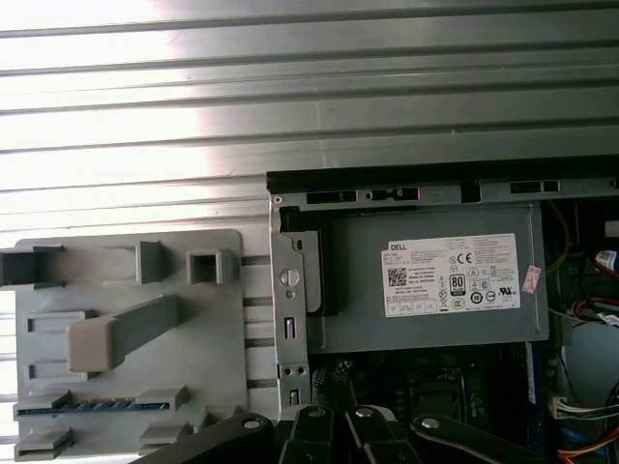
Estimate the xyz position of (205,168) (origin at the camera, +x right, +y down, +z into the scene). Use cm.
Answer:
(-10.0, -6.7, 37.5)

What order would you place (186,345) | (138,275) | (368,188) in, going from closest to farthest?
(368,188), (138,275), (186,345)

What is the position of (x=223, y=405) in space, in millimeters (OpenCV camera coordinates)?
(-80, 160, 363)

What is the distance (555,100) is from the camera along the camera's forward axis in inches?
14.85

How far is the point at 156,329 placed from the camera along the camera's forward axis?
318mm

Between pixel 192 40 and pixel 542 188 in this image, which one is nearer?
pixel 542 188

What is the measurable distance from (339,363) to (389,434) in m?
0.186

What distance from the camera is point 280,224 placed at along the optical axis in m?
0.204

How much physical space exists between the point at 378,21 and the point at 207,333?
1.145 feet

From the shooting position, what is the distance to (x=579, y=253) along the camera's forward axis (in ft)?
1.134

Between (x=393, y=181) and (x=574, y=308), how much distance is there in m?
0.247

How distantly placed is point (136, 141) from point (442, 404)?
0.383 meters

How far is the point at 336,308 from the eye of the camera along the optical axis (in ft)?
0.693

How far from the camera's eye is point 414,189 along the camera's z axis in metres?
0.207

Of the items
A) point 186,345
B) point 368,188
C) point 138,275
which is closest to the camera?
point 368,188

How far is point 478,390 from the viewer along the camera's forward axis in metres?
0.353

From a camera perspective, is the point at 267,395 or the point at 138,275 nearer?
the point at 138,275

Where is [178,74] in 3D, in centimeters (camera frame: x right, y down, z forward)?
(-12.9, -16.1, 37.8)

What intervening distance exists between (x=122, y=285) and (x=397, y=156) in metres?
0.288

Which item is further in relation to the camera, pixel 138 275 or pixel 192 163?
pixel 192 163

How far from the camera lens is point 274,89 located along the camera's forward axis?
0.378 m

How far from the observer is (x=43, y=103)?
37.8 cm

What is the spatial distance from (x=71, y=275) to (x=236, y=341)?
172mm
